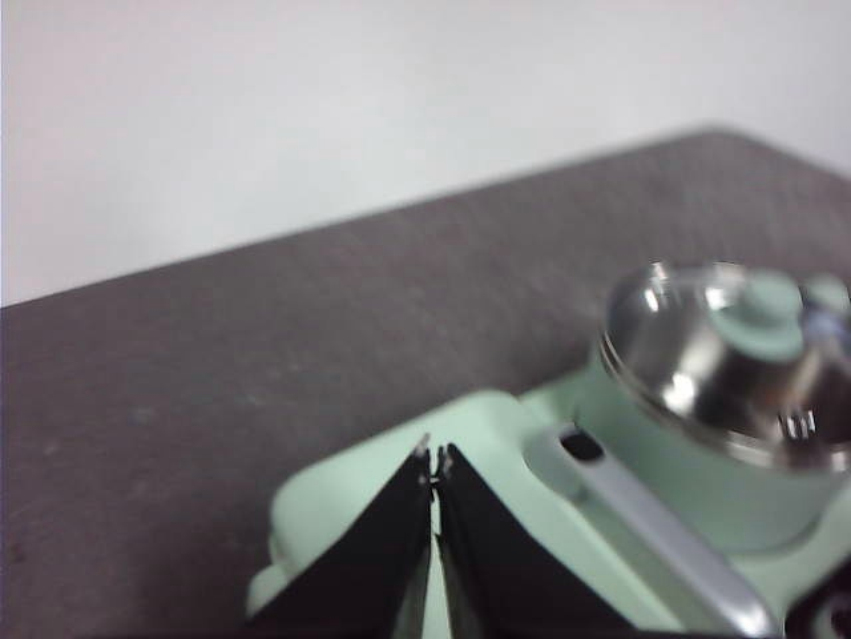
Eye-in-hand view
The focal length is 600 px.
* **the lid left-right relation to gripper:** Right
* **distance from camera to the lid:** 331 millimeters
